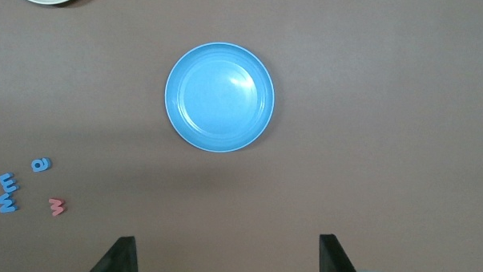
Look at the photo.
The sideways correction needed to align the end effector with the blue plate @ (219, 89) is 0.040 m to the left.
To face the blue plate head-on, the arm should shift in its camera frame up.
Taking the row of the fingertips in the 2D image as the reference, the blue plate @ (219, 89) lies above it.
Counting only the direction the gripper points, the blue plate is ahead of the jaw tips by 0.426 m.
